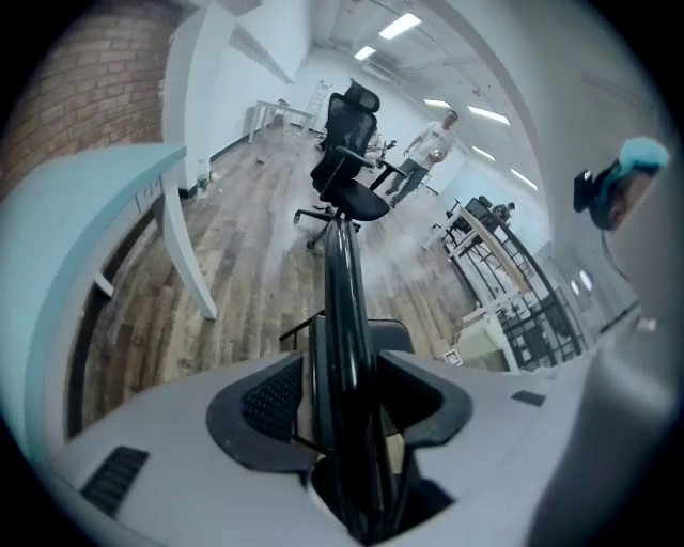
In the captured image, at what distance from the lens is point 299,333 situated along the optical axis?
0.834m

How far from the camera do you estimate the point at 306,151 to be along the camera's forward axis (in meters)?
2.918

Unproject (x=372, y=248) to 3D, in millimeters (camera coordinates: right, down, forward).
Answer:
(326, -252, 1628)

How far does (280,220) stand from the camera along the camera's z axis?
4.282ft

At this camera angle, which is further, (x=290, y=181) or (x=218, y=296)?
(x=290, y=181)

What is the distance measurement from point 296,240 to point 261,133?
372.7cm

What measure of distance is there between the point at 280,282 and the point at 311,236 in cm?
53.7

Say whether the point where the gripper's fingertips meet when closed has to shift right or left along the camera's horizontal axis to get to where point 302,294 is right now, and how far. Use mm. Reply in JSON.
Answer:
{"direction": "left", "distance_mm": 243}

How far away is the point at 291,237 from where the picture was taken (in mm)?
1238

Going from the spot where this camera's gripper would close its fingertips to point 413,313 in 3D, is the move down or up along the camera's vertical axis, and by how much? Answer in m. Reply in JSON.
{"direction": "down", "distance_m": 0.295}

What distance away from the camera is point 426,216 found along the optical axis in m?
3.354

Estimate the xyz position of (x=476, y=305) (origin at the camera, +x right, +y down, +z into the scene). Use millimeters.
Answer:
(1970, 469, 1930)

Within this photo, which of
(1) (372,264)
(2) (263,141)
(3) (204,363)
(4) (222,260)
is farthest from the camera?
(2) (263,141)

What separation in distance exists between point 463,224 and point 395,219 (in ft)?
4.674

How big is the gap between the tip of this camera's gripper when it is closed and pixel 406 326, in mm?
1235

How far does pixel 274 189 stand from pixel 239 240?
86.8 centimetres

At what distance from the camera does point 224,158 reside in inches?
62.99

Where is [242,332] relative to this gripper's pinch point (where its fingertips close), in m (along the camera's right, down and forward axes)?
(-0.499, 0.246, 0.599)

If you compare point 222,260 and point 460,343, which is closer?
point 222,260

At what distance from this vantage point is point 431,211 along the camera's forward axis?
393.1 cm

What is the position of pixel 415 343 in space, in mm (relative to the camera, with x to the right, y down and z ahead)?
(565, 537, 1108)

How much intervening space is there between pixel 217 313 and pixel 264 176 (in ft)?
5.490

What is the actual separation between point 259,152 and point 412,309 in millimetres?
3050

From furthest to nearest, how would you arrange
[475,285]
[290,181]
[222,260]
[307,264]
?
1. [475,285]
2. [290,181]
3. [307,264]
4. [222,260]

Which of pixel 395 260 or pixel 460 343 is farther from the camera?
pixel 395 260

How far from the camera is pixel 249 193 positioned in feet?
4.453

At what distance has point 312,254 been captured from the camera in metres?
1.220
